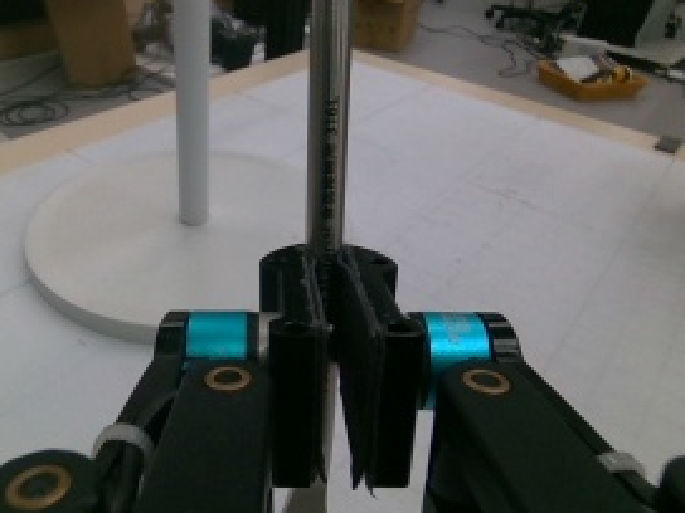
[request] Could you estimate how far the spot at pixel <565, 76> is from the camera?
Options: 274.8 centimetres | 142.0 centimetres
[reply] 274.8 centimetres
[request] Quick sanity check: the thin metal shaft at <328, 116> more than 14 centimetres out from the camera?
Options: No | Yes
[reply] No
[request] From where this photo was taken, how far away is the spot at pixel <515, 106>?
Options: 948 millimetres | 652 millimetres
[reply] 652 millimetres
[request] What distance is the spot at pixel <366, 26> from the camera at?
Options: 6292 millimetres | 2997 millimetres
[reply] 2997 millimetres
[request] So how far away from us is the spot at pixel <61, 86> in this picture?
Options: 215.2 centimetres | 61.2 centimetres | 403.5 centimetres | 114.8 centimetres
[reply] 215.2 centimetres
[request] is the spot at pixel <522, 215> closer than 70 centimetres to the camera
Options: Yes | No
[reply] Yes
